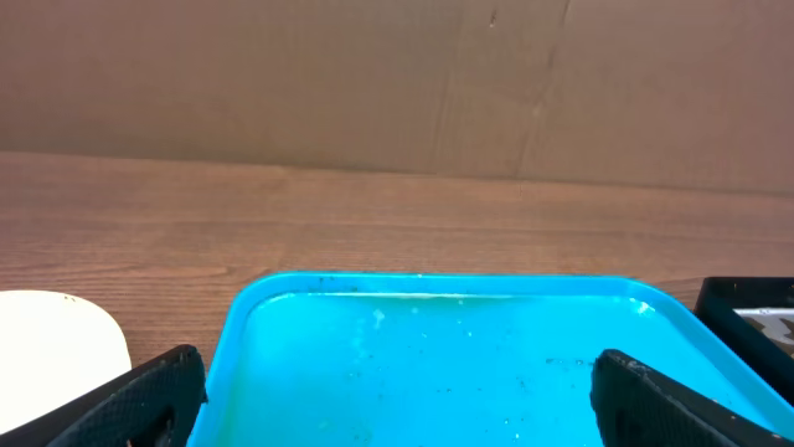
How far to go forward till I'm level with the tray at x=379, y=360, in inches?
~6.2 in
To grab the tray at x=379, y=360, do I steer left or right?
Left
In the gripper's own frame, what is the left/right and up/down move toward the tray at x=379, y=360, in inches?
Left: 0.6 in; down: 6.1 in
